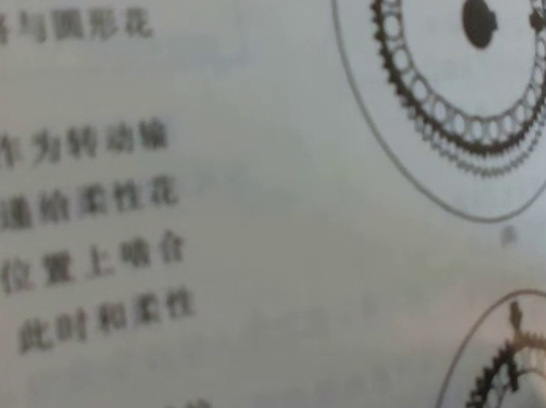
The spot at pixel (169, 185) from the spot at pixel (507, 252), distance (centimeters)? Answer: 5.0
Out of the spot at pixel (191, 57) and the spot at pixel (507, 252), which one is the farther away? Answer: spot at pixel (507, 252)
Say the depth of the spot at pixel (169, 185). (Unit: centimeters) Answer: 9.8
